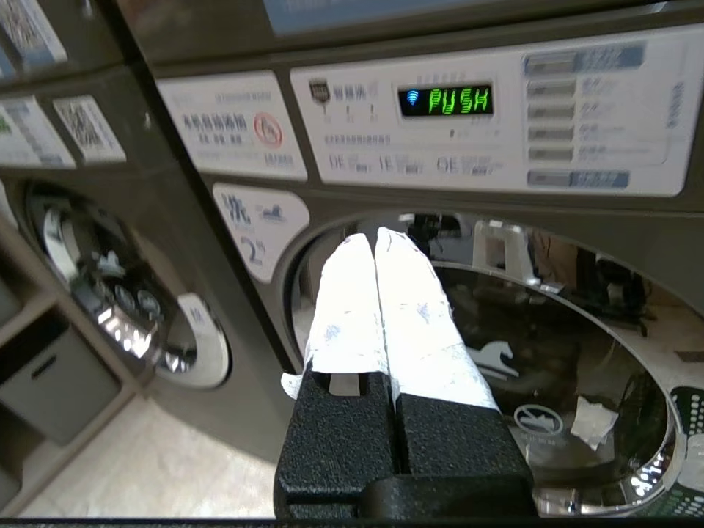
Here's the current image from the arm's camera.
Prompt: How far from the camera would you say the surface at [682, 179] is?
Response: 12.5 in.

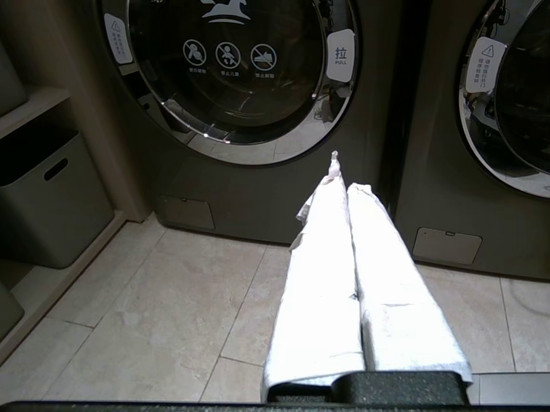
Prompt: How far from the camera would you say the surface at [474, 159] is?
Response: 30.4 in.

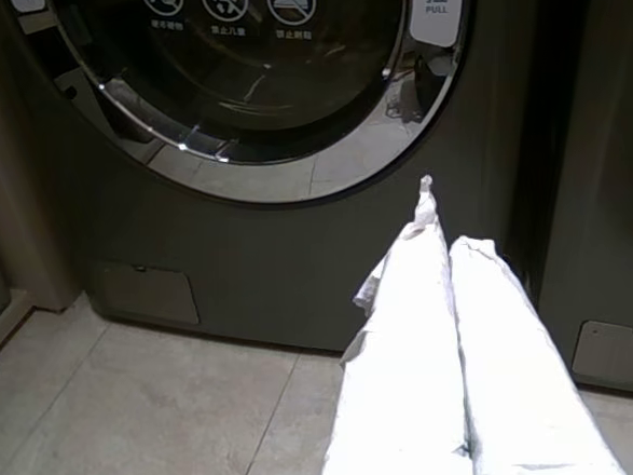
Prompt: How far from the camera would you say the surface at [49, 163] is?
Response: 40.8 in.

